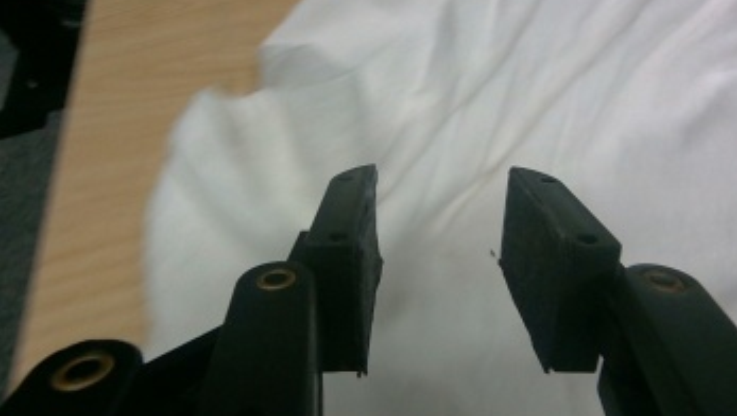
I want to know how far the surface at (650,296) is from the camera.
a. 1.2 inches
b. 0.6 inches
c. 2.6 inches
c
Depth of the surface at (347,245) from the viewer?
a. 3.0 inches
b. 6.5 inches
a
The surface at (28,92) and the surface at (357,119): which is further from the camera?
a. the surface at (28,92)
b. the surface at (357,119)
a
Compute the depth of the surface at (105,71) in camera coordinates.
a. 6.4 inches
b. 4.1 inches
c. 2.6 inches
d. 10.0 inches
d
Along the viewing direction, how far away is the surface at (470,245)?
a. 2.9 inches
b. 6.7 inches
c. 4.4 inches
b
What depth would a depth sensor at the camera report for the surface at (587,323)?
a. 3.0 inches
b. 29.6 inches
c. 6.4 inches
d. 13.8 inches
a
